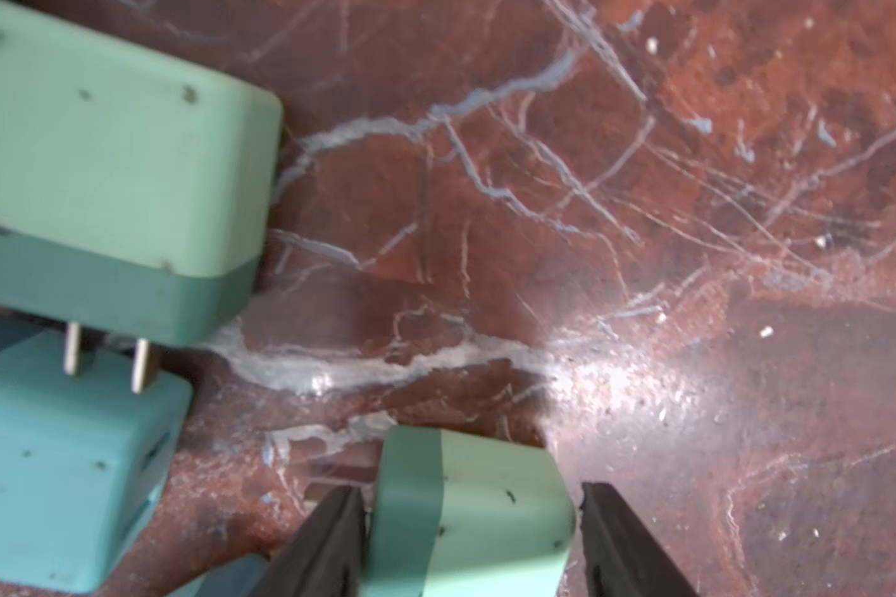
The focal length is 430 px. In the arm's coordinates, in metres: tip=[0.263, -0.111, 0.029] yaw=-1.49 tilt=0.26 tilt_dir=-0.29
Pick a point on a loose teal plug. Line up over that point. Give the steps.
Loose teal plug: pixel (30, 467)
Going straight down, the gripper lands at: (471, 506)
Gap right in the picture ≈ -0.083 m
Gap up in the picture ≈ 0.019 m
Picture right, in the arm's axes = (cos(yaw), sin(yaw)) = (cos(-1.49), sin(-1.49)) = (0.081, -0.997)
Picture up, in the arm's axes = (-sin(yaw), cos(yaw)) = (0.997, 0.081)
Move = gap right · picture right + gap up · picture up = -0.083 · (0.081, -0.997) + 0.019 · (0.997, 0.081) = (0.012, 0.084) m
Target = tip + move = (0.263, -0.111) + (0.012, 0.084) = (0.275, -0.027) m
Length of the move = √(0.012² + 0.084²) = 0.085 m
Lined up already (within 0.02 m)? 0.085 ≥ 0.02, so no
